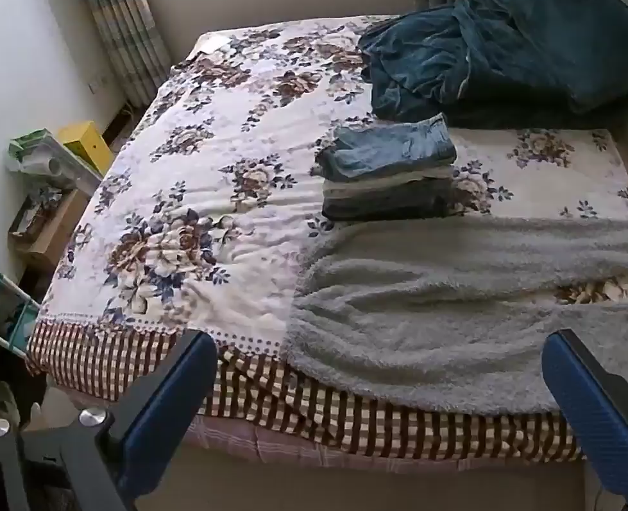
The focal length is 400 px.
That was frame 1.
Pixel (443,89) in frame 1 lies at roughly 1026 millimetres from the camera.
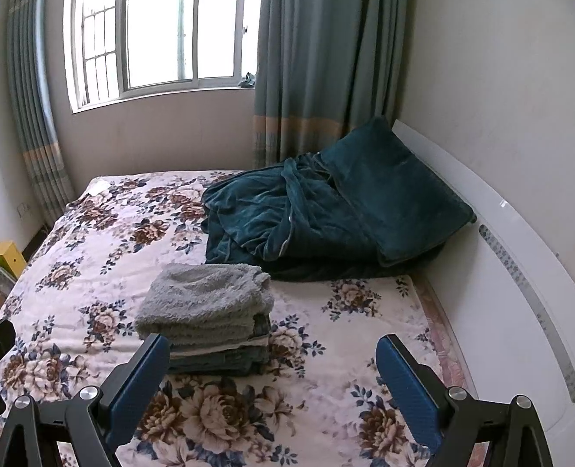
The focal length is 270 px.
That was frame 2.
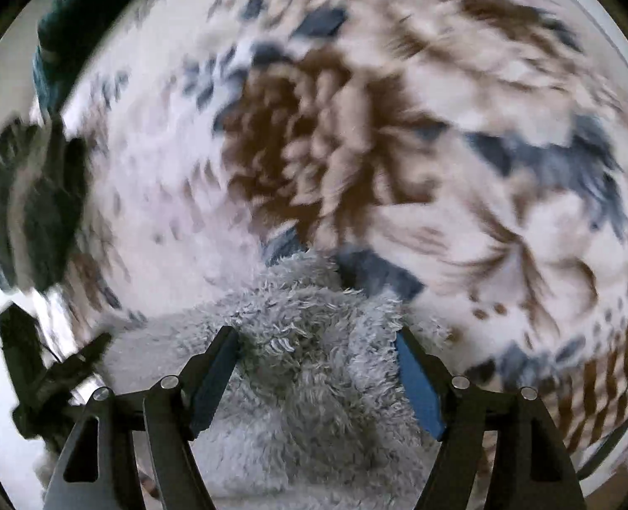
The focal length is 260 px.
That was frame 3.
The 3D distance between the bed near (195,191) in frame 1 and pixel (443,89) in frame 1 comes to 791 millimetres.
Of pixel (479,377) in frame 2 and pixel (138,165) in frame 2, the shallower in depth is pixel (479,377) in frame 2.
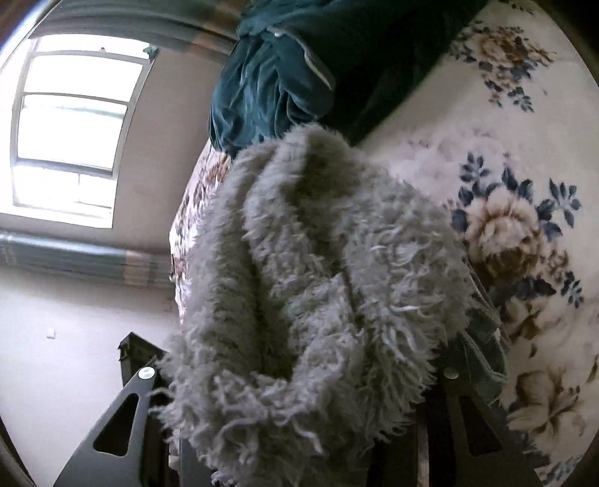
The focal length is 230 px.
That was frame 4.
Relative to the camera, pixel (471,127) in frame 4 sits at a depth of 160 millimetres.
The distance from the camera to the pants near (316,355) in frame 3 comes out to 114 millimetres.
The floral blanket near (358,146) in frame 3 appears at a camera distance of 110 millimetres.
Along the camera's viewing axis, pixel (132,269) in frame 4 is 1532 millimetres out.
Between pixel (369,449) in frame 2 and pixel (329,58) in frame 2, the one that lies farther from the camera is pixel (329,58) in frame 2.
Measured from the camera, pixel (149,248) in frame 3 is 163 millimetres away.
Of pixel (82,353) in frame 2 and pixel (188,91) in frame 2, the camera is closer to pixel (82,353) in frame 2.
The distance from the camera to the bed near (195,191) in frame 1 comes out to 1119 millimetres.
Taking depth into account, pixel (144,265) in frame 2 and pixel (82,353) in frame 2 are 420 millimetres apart.
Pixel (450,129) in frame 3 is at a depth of 94 millimetres.
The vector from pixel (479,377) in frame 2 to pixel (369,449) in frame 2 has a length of 476 millimetres.
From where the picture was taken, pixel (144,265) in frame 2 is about 909 millimetres away.
